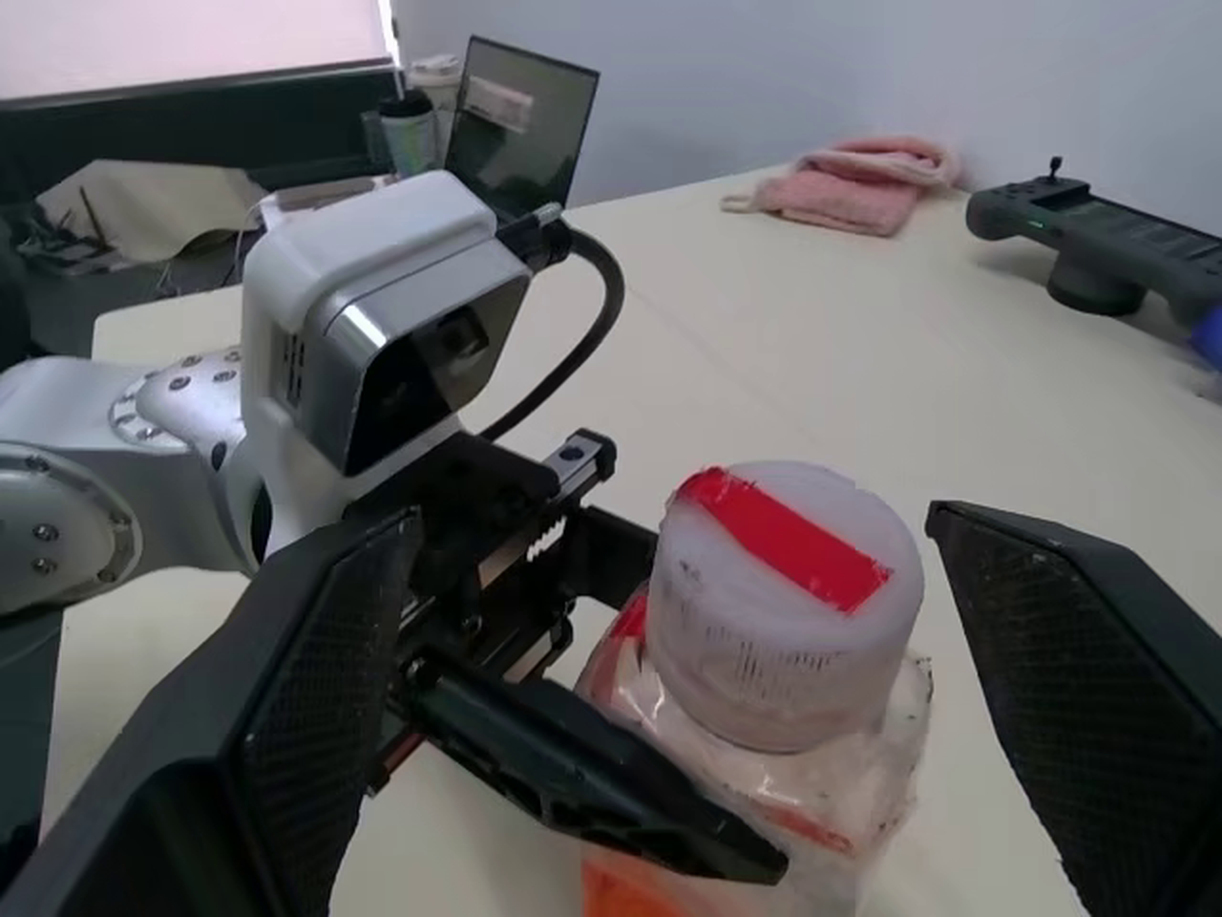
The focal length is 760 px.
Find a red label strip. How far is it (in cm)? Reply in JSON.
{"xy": [804, 553], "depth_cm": 10.5}
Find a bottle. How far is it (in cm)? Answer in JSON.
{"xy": [760, 660], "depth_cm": 10.0}
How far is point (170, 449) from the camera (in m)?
0.19
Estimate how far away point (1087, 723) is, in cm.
7.1
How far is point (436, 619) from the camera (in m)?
0.15
